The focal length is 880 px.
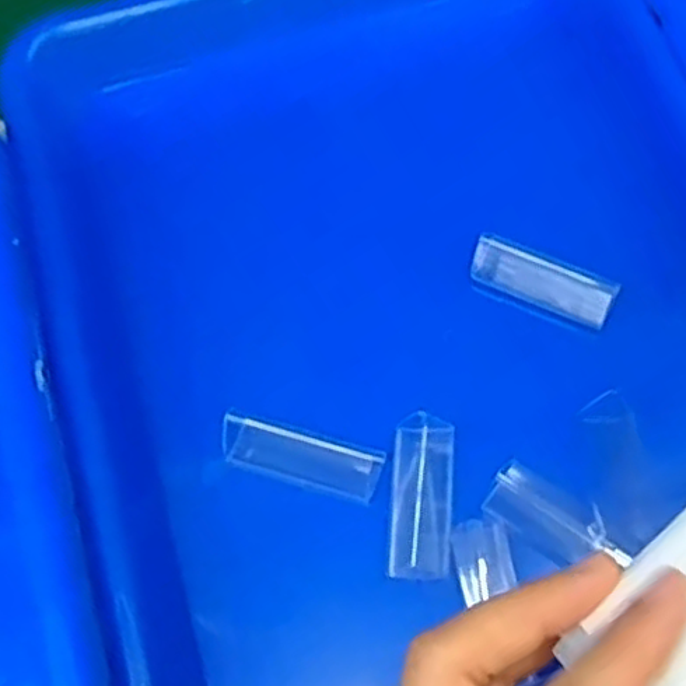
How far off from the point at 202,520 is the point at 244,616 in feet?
0.122

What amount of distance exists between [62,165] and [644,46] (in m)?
0.226

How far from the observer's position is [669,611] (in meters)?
0.175

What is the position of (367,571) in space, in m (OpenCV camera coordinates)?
(0.009, 0.078, 0.293)

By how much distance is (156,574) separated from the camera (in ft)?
0.966

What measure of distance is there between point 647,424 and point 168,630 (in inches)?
7.10

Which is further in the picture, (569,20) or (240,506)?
(569,20)

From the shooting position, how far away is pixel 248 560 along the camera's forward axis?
0.989 feet

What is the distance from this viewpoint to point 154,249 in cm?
35.3

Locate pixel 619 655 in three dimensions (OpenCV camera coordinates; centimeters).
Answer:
(5.7, 6.5, 17.1)

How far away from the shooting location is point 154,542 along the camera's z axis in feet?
0.988

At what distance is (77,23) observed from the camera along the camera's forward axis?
1.218 feet

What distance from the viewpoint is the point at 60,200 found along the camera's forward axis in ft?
1.164

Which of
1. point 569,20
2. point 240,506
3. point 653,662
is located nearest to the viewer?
point 653,662

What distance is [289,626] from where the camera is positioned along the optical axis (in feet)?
0.947

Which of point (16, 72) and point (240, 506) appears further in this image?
point (16, 72)

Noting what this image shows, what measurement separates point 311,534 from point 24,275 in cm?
13.3

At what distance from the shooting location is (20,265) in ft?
1.081

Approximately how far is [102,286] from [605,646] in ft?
0.772

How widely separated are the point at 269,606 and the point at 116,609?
47 millimetres

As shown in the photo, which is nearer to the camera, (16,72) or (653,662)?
(653,662)

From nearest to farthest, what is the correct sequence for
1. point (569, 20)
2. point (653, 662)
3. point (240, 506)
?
point (653, 662)
point (240, 506)
point (569, 20)

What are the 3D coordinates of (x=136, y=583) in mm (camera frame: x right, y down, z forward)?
(-64, 78, 288)
